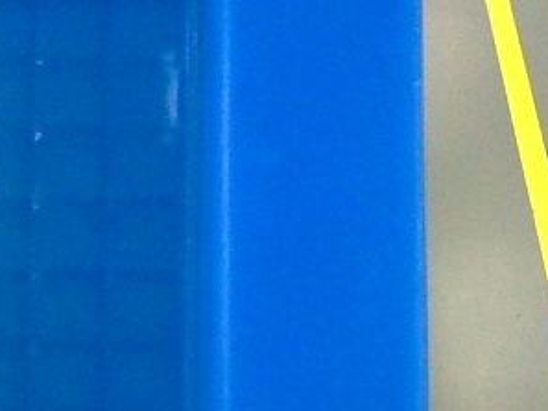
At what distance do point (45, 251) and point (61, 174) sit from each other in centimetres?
2.3

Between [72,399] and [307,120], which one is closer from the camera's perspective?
[307,120]

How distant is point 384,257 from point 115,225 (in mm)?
163

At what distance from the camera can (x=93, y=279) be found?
0.212 m

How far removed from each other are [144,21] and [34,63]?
3.8 centimetres

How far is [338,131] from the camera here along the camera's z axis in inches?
2.66

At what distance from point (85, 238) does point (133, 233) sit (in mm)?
16

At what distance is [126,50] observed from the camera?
231 millimetres

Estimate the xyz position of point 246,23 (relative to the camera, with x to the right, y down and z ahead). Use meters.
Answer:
(-0.003, -0.016, 0.069)

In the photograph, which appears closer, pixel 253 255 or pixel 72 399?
pixel 253 255

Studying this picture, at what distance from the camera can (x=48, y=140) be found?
21.4 centimetres

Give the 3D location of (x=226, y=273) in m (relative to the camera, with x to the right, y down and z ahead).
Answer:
(-0.004, 0.006, 0.065)

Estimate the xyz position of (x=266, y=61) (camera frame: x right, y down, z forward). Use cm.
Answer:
(-0.1, -1.3, 6.8)

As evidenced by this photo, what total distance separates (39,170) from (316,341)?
6.55 inches

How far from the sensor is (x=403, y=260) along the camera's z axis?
6.6 cm

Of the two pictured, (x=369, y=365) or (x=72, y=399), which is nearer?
(x=369, y=365)

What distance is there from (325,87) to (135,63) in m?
0.174

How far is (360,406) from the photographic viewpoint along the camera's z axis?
0.205 feet

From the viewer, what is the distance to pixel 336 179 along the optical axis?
67 millimetres

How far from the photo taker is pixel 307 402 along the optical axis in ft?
0.206

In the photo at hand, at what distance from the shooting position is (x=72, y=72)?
0.221 m
